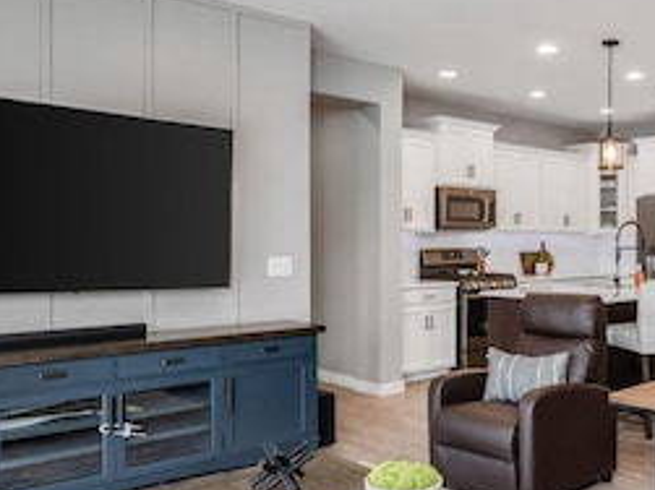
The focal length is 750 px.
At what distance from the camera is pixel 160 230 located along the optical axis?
15.2 feet

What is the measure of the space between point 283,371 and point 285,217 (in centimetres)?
110

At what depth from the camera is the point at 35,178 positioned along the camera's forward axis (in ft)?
13.9

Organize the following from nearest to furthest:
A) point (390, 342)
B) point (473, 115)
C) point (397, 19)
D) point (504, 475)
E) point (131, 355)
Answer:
1. point (504, 475)
2. point (131, 355)
3. point (397, 19)
4. point (390, 342)
5. point (473, 115)

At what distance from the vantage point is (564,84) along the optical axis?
6.77 meters

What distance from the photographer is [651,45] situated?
5312 millimetres

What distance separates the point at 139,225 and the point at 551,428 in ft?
8.40

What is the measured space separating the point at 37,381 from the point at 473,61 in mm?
3974

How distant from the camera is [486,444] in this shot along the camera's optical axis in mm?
3535

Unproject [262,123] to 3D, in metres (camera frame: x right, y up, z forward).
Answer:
(-0.38, 0.78, 5.13)

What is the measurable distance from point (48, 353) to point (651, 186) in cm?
653

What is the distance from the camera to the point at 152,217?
4.60m

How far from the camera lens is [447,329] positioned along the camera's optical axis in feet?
23.6

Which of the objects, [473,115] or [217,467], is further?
[473,115]

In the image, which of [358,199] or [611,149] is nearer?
[611,149]

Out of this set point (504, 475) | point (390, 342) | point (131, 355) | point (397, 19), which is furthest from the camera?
point (390, 342)

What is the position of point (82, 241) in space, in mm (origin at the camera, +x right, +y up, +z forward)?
(-1244, 13, 4388)

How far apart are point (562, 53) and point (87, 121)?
3.43m

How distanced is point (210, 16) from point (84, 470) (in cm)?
272

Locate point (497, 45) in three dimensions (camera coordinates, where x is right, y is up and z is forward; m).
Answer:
(1.30, 1.51, 5.58)

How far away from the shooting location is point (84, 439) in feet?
13.4

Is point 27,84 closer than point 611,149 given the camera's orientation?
Yes

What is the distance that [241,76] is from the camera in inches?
199
